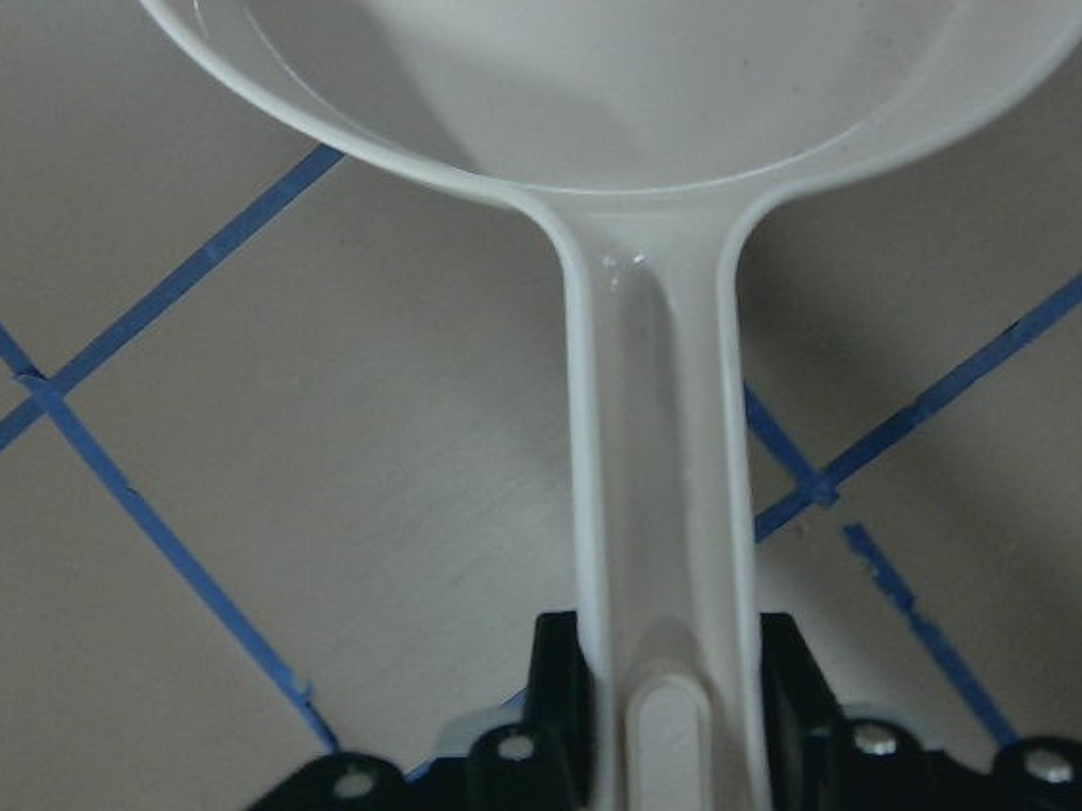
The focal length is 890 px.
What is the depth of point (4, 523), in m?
0.401
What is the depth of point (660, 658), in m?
0.151
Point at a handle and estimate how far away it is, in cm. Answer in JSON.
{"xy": [669, 633], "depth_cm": 15.2}
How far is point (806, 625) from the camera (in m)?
0.392
